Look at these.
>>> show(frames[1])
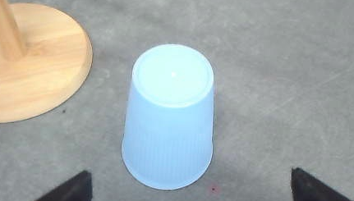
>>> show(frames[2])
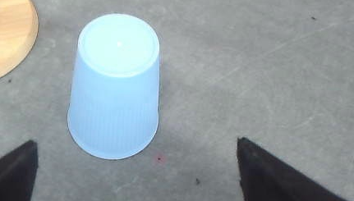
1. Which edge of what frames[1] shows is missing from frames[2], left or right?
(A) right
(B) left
B
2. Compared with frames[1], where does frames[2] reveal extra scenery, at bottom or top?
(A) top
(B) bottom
B
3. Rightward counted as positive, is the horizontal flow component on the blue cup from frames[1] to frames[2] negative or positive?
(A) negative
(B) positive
A
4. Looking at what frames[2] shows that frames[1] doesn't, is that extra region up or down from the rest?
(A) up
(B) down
B
